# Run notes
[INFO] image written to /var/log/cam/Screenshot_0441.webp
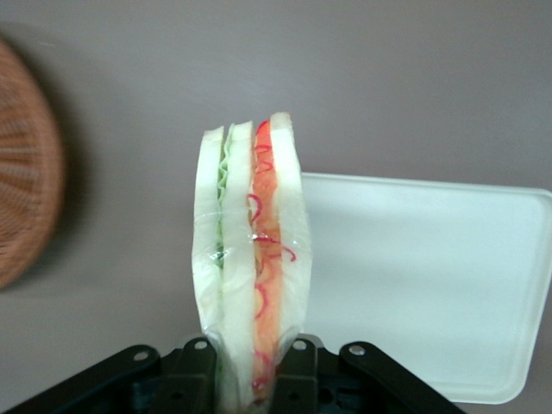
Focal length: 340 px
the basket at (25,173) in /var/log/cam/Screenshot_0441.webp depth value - 0.348 meters.
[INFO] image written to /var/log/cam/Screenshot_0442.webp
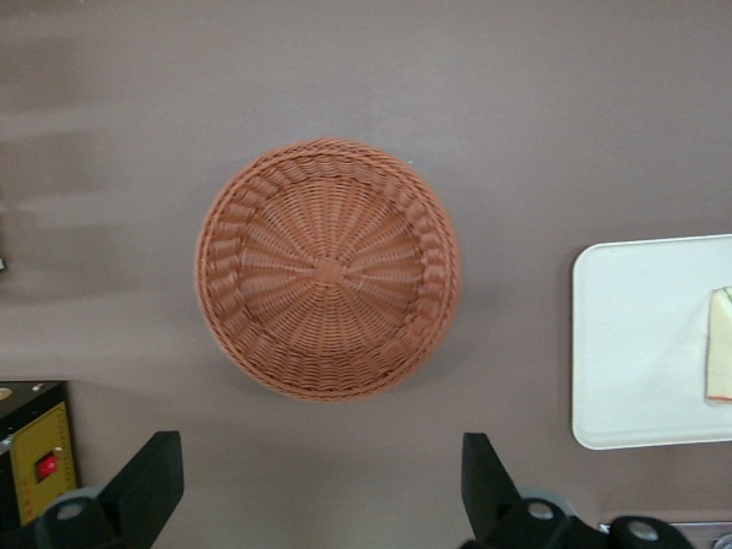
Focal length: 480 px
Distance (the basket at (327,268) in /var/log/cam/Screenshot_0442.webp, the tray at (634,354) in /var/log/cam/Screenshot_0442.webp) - 0.398 meters.
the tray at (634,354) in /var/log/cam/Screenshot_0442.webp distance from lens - 0.594 meters.
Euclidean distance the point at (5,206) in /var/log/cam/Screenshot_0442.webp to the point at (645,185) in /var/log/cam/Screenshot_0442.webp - 0.766 meters.
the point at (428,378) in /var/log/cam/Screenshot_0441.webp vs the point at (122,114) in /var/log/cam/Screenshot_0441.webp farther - The point at (428,378) in /var/log/cam/Screenshot_0441.webp.
